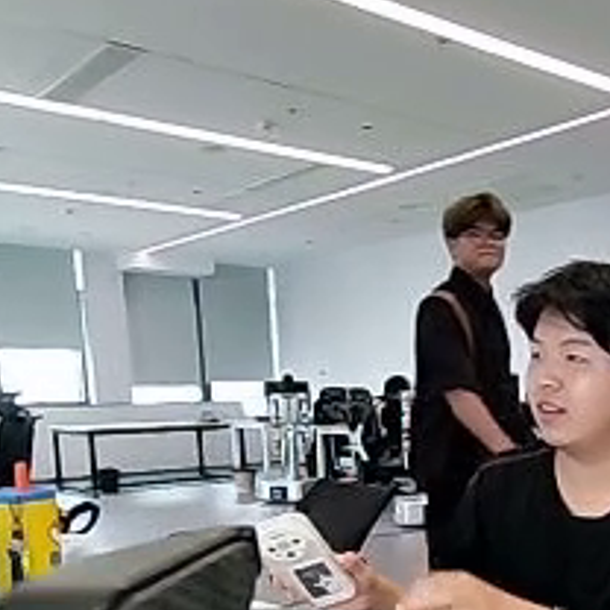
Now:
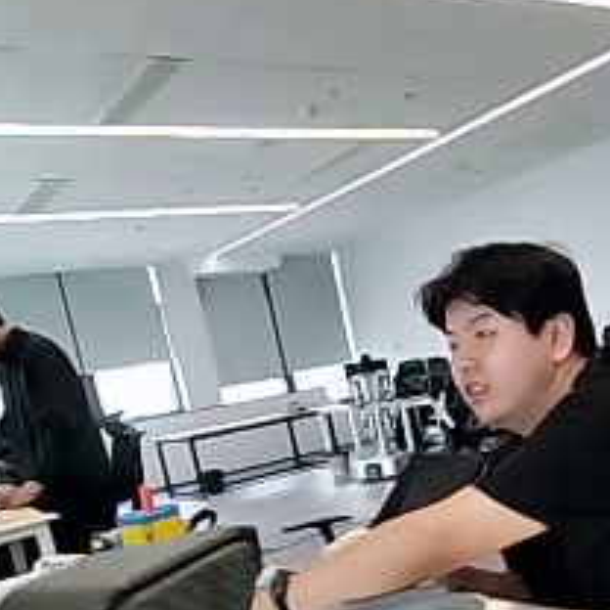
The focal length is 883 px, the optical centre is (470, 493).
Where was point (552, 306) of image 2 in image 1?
moved
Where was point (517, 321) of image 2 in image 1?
moved
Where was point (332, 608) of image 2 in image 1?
out of view
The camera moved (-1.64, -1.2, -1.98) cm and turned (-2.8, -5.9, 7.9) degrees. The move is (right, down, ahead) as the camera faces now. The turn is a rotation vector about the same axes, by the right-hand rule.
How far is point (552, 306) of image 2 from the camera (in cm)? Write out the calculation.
Match in image 1: it moved, so can't triangulate
Estimated depth ≈ 112.3 cm
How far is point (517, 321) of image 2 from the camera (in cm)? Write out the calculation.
Match in image 1: it moved, so can't triangulate
Estimated depth ≈ 110.8 cm
